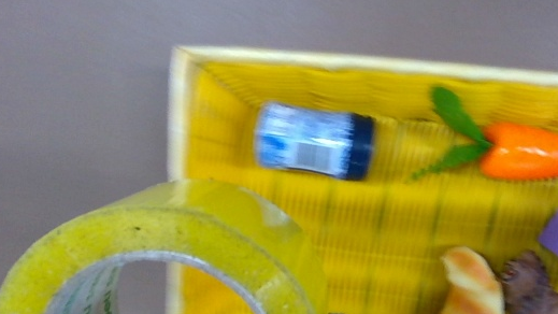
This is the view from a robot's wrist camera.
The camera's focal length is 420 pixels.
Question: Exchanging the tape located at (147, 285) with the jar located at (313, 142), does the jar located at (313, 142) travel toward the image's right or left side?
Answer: left

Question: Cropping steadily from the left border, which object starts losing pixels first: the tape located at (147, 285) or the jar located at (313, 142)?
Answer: the tape

